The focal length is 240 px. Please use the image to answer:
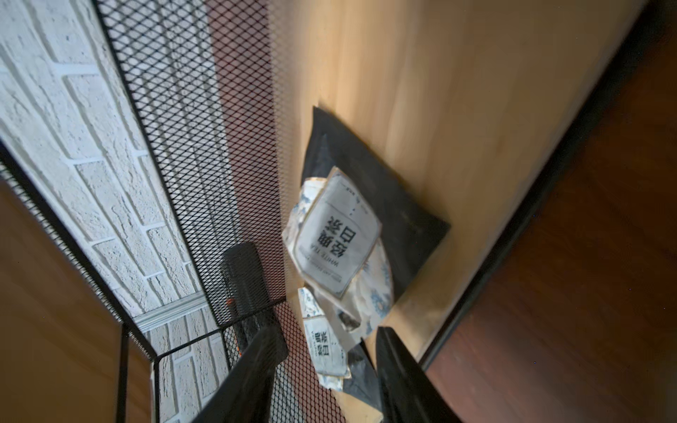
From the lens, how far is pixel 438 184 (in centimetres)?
8.6

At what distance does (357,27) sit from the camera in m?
0.093

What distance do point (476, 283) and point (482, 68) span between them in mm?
64

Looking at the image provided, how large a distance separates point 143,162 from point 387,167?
1.645 ft

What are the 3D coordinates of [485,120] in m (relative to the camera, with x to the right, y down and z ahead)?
(0.044, -0.023, 0.067)

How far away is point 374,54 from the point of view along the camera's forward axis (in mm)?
90

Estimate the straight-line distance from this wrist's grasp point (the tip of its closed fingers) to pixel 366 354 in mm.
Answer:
68

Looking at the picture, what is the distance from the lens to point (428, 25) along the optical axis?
0.071 metres

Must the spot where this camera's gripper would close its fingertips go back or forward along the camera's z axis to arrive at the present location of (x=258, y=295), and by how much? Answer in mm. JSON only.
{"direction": "forward", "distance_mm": 369}

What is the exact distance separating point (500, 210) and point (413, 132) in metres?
0.037

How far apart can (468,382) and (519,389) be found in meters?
0.022

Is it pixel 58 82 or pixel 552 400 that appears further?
pixel 58 82

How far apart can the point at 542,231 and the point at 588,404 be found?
46 mm

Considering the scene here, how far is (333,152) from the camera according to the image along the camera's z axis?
122 mm

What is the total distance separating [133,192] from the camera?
465 mm

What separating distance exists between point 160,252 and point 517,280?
706 millimetres

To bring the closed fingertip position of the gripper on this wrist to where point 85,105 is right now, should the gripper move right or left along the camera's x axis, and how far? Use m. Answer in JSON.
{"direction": "left", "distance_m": 0.365}

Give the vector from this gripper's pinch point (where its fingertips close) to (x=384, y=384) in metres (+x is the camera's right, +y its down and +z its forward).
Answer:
(0.020, 0.010, -0.007)

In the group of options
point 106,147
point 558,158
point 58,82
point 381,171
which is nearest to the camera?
point 558,158

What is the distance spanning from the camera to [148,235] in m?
0.543

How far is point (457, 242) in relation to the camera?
0.281 ft

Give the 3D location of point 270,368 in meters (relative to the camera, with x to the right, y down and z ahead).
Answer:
(-0.018, 0.046, 0.074)

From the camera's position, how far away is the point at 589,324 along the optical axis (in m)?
0.060

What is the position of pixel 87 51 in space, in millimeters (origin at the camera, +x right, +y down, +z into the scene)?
(-328, -200, 321)

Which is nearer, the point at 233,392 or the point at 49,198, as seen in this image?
the point at 233,392

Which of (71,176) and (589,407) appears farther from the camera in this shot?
(71,176)

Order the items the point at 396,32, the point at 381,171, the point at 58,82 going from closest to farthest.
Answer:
1. the point at 396,32
2. the point at 381,171
3. the point at 58,82
